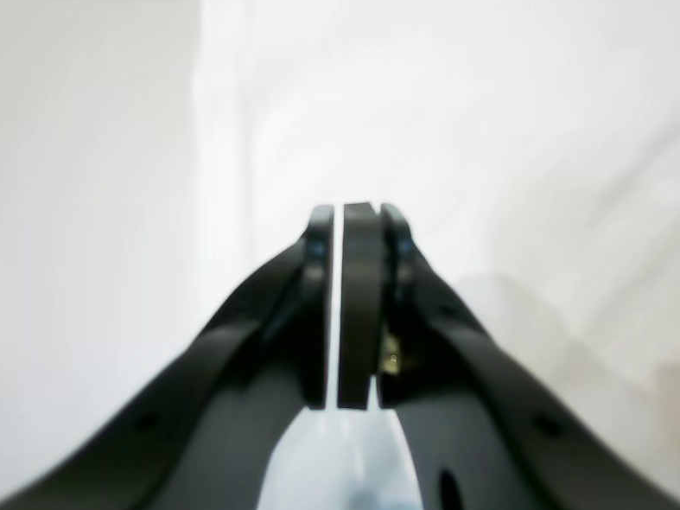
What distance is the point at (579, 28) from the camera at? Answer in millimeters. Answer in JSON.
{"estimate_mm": 181}
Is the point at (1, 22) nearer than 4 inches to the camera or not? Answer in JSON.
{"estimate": false}
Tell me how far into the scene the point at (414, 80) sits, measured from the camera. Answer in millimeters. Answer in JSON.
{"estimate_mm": 191}
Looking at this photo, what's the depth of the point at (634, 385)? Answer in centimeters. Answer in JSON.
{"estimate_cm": 16.3}
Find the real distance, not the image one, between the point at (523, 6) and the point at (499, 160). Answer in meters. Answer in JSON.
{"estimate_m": 0.063}
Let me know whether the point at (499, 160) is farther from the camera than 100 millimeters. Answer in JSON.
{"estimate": true}
